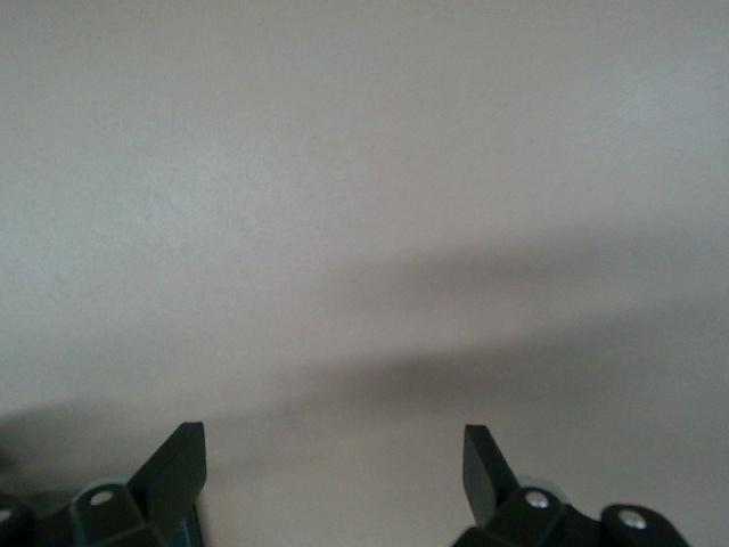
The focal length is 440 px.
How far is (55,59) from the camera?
10.08 inches

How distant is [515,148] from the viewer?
0.253 metres

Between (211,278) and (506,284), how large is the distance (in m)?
0.177

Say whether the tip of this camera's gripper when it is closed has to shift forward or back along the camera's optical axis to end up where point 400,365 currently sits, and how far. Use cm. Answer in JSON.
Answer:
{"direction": "forward", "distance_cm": 10.6}

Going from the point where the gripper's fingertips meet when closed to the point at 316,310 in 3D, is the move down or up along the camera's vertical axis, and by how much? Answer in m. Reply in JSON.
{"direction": "up", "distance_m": 0.038}

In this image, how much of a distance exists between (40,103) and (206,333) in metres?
0.168

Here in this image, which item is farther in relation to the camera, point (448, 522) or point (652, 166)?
point (448, 522)

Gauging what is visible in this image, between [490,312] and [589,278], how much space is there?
6.1cm

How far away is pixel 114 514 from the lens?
0.100 metres

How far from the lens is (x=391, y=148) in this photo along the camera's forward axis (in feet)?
0.837

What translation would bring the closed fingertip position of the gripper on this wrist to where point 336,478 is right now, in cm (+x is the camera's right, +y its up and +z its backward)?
(-0.9, -6.9, -11.6)

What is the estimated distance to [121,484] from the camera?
112mm

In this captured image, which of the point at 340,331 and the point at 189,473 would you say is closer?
the point at 189,473

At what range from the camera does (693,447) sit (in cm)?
26.9

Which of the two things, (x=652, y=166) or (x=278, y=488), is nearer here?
(x=652, y=166)

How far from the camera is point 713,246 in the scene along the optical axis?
0.255 m

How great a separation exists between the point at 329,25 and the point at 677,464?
0.336 meters

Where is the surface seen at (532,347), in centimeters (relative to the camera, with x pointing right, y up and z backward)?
(10.0, -4.3, -26.5)

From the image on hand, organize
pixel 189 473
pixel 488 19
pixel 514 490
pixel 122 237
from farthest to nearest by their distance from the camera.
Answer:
1. pixel 122 237
2. pixel 488 19
3. pixel 189 473
4. pixel 514 490

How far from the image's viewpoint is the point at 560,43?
0.246 m

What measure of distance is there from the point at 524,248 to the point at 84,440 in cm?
30.2

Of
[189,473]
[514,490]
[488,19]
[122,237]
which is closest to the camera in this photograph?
[514,490]

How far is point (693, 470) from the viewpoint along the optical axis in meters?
0.271

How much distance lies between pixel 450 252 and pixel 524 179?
60 mm

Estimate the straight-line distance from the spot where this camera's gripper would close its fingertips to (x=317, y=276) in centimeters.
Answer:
11.9

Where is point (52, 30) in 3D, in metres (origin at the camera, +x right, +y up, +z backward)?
(-0.183, 0.142, -0.254)

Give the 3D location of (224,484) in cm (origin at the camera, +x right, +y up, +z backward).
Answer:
(-9.2, -13.5, -28.3)
